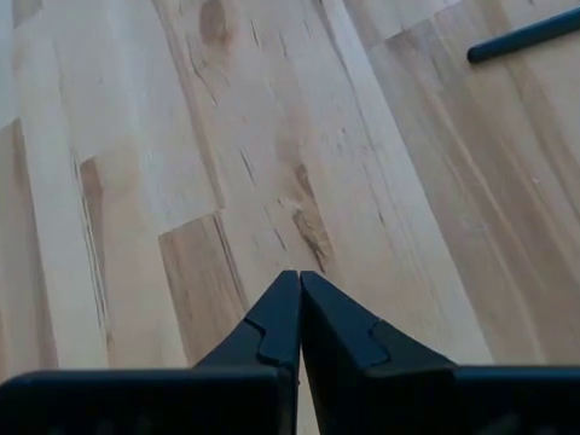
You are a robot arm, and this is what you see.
How do the spot at pixel <82, 164> and the spot at pixel <413, 225> compare, which is closer to the camera? Answer: spot at pixel <413, 225>
Give me the range from the camera to the spot at pixel <301, 129>. I need it in cm. Digits only. Answer: 18.3
Measure the straight-line distance from the spot at pixel <413, 225> to the spot at pixel <19, 323>. I need it in cm. Digits only. Answer: 23.4
Depth reading at the spot at pixel <320, 53> in cm? Digits only. Answer: 18.4
Depth estimate for the spot at pixel <299, 57>, please. I need it in cm. Digits only. Answer: 18.7
What's the distance from my viewpoint to the spot at pixel <540, 168> in cm? Digits only. Answer: 14.8
What's the z-distance of the spot at pixel <19, 323> from the camera in cm? Digits only. Answer: 23.0
